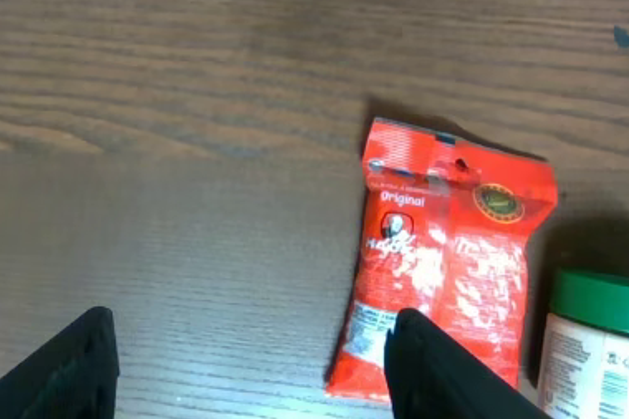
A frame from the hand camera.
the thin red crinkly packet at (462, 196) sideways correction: 12.2 cm right
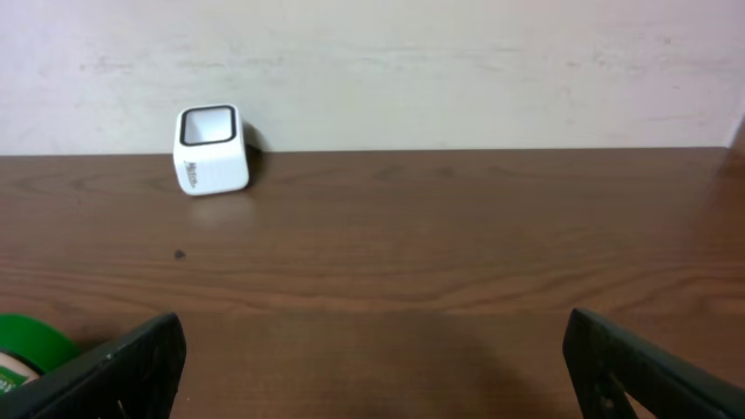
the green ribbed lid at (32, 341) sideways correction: 20.8 cm left
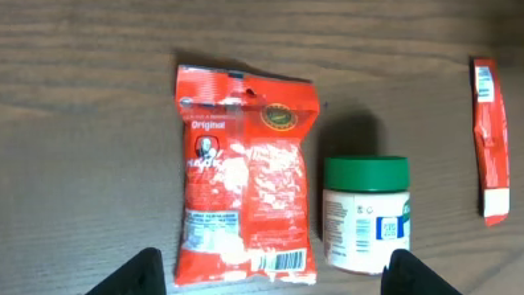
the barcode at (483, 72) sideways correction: 20.4 cm right
